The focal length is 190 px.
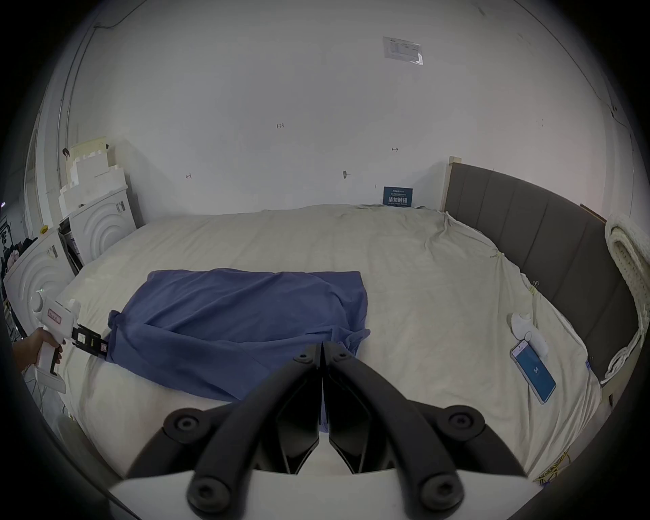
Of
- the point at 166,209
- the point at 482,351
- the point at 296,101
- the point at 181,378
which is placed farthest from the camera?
the point at 166,209

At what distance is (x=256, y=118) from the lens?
809mm

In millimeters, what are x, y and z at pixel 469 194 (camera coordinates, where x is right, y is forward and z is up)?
(661, 692, 304)

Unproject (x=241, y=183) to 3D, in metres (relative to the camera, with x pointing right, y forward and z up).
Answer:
(-0.489, 1.000, 0.451)

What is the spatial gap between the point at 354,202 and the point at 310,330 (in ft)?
2.90

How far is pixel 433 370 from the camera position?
255 mm

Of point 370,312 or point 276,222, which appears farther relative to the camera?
point 276,222

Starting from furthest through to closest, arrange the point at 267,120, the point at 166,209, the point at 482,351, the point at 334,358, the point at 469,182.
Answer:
the point at 166,209, the point at 267,120, the point at 469,182, the point at 482,351, the point at 334,358

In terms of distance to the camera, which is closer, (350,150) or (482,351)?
(482,351)

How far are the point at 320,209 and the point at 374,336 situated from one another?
0.76m

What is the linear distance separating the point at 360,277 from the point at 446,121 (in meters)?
1.08

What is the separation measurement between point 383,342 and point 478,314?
0.24 meters

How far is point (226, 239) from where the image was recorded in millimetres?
683

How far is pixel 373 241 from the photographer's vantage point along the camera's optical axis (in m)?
0.63

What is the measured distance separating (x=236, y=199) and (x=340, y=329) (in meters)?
1.04

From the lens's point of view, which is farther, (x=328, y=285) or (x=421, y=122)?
(x=421, y=122)

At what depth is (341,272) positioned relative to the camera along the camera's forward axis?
454 mm

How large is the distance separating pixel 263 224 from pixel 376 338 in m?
0.67

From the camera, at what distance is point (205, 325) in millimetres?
334

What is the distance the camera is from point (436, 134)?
0.81m

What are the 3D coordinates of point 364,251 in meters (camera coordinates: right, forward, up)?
(0.117, 0.572, 0.027)

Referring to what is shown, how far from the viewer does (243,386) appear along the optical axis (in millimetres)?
240

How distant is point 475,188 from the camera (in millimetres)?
641
